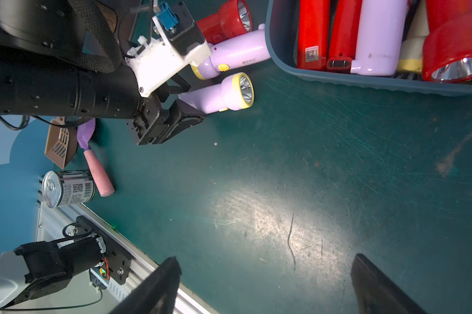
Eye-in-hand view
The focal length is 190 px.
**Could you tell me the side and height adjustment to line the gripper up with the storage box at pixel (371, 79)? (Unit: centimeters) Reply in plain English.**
10cm to the right and 7cm up to line up with the storage box.

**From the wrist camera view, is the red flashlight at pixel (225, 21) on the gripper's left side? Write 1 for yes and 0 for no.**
1

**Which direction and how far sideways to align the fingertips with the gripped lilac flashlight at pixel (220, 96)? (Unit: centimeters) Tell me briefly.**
Approximately 6cm to the left.

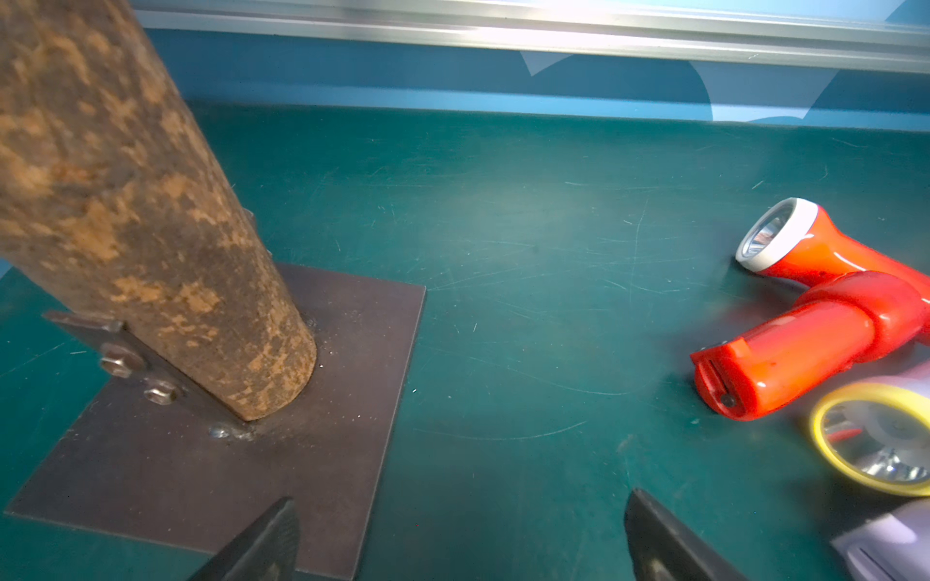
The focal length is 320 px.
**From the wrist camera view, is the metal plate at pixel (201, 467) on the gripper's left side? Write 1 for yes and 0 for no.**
1

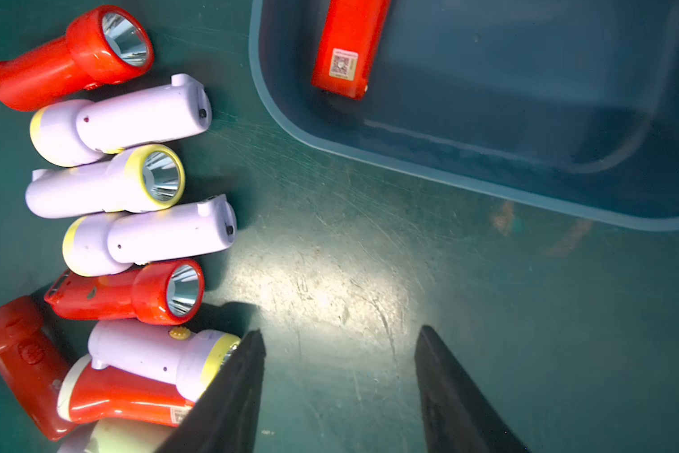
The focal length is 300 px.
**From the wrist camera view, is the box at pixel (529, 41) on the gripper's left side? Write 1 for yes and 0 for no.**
0

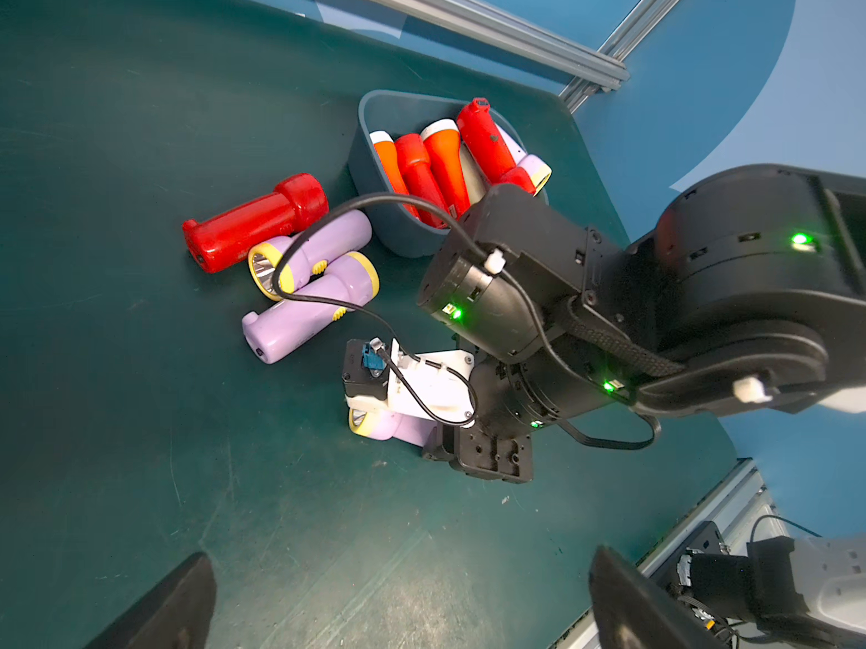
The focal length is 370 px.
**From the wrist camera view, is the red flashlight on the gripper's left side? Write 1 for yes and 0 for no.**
1

